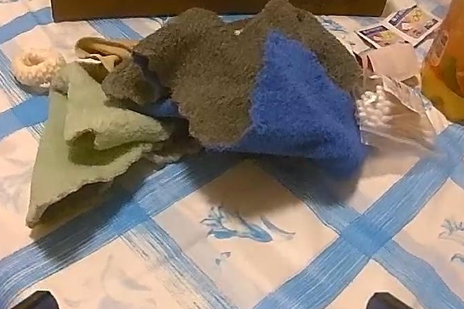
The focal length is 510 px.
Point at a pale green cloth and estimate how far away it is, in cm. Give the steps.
Position in the image: (91, 140)
Opposite edges: (32, 226), (114, 105)
Span in pixels = √((114 - 32)² + (226 - 105)²) = 146 px
True span ≈ 9.1 cm
Distance from the camera = focal length × true span / span in pixels = 510 × 9.1 / 146 = 31.8 cm
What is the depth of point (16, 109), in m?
0.374
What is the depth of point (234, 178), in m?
0.348
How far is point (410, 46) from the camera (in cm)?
43.2
